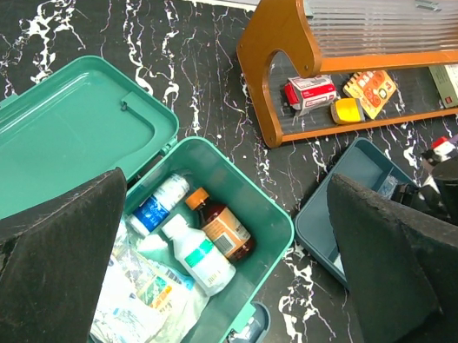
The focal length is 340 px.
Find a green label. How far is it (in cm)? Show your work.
Pixel: (204, 247)
Edges: (188, 264), (210, 241)
Size in the image = √((210 - 188)² + (264 - 241)²) = 32 px
Real size ≈ 3.6 cm
Depth = focal length × real size / size in the image = 340 × 3.6 / 32 = 38.2 cm
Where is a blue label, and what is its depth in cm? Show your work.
Pixel: (152, 213)
Edges: (141, 223), (160, 204)
Size in the image = √((160 - 141)² + (223 - 204)²) = 27 px
Real size ≈ 3.1 cm
Depth = focal length × real size / size in the image = 340 × 3.1 / 27 = 39.0 cm
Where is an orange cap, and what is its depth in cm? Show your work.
Pixel: (198, 195)
Edges: (188, 206), (204, 191)
Size in the image = √((204 - 188)² + (206 - 191)²) = 22 px
Real size ≈ 2.8 cm
Depth = focal length × real size / size in the image = 340 × 2.8 / 22 = 43.3 cm
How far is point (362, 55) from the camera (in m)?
0.439
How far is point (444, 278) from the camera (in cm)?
6.7
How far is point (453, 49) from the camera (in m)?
0.511
